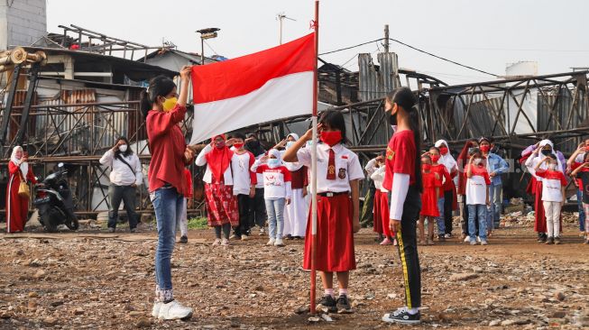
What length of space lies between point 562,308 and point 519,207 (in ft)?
53.4

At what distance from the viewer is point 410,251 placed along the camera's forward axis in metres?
6.88

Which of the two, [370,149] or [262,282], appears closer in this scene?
[262,282]

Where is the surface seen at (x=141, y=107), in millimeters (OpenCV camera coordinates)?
(-1345, -502, 7605)

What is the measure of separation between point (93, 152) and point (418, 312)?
784 inches

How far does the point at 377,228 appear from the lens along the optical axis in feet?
51.1

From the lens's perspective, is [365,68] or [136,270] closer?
[136,270]

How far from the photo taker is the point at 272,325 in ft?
22.7

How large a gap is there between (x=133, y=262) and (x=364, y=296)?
422cm

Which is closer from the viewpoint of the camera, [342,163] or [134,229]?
[342,163]

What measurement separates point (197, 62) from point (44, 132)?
32.6 feet

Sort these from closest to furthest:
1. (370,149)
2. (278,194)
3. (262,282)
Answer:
1. (262,282)
2. (278,194)
3. (370,149)

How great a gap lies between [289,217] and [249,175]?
4.73 ft

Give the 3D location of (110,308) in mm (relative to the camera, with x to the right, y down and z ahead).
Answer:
(-1663, 1300, 7836)

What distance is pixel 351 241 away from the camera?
7453 mm

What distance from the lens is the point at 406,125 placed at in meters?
7.02

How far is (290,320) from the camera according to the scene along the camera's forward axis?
7.14 m

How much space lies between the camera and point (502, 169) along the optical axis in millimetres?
17672

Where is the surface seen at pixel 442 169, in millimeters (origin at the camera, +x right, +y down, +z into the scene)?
(2592, 71, 15195)

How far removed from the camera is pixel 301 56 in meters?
7.68

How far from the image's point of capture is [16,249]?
46.6 ft

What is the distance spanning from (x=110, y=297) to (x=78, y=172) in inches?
729

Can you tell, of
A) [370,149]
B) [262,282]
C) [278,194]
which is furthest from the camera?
[370,149]
